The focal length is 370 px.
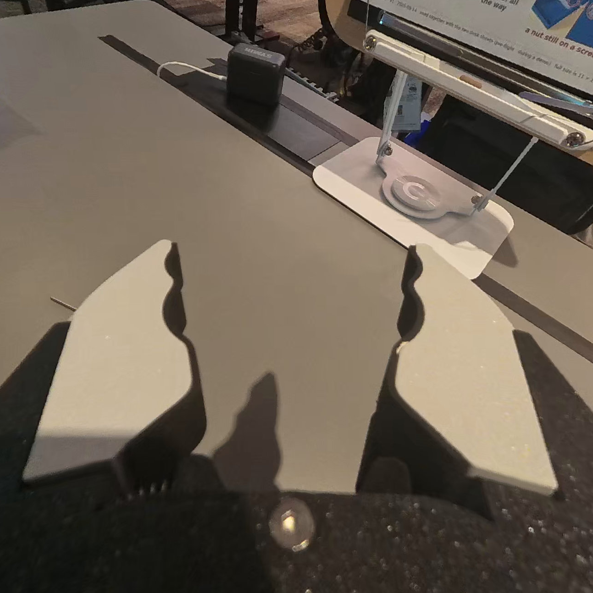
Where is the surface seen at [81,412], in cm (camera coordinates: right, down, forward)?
(-3.9, 2.0, 6.9)

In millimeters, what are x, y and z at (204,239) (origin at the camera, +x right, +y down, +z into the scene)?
(-92, -59, 361)

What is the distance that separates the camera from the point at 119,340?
3.27 inches

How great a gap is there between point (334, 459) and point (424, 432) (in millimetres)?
222

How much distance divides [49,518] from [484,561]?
0.192 feet

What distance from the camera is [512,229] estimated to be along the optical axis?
18.04 inches

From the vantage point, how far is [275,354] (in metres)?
0.31

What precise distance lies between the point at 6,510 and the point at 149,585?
27 millimetres

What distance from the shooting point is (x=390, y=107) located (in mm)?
415

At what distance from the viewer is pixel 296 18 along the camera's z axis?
2745 millimetres

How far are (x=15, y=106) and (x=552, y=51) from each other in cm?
55.7

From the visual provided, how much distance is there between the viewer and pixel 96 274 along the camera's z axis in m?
0.32

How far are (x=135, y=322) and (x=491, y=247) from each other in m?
0.43

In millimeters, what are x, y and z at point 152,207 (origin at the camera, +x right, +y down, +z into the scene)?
(-148, -94, 372)

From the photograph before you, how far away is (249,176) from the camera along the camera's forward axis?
427 mm

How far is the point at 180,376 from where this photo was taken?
0.248ft

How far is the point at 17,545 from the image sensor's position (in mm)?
53
